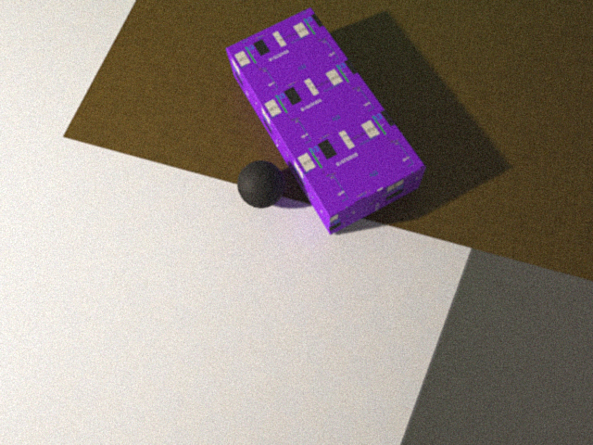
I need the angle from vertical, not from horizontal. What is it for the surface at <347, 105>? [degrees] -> 90
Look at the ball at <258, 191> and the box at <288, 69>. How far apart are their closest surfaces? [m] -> 0.01
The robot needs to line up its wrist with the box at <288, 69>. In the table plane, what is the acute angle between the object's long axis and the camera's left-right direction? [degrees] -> 62
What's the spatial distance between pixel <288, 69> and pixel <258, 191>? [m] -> 0.11
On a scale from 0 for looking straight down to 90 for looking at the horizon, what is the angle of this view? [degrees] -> 21
